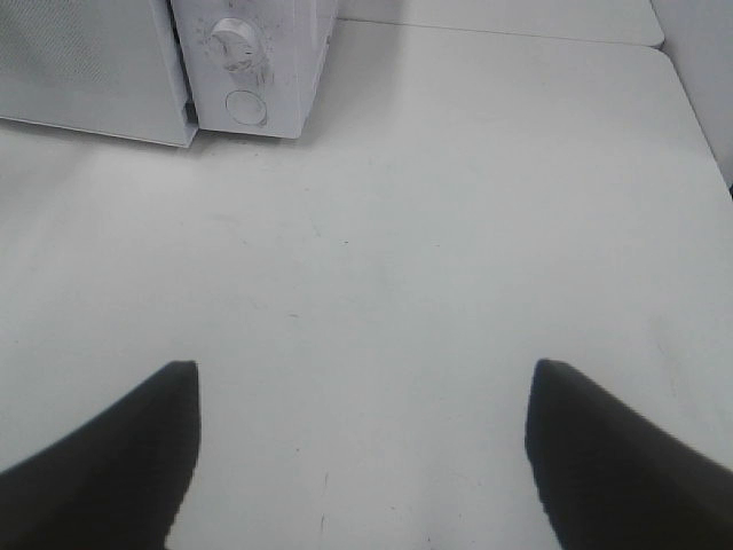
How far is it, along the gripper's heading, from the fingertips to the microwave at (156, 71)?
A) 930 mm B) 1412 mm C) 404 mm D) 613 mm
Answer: C
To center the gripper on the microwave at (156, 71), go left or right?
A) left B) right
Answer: A
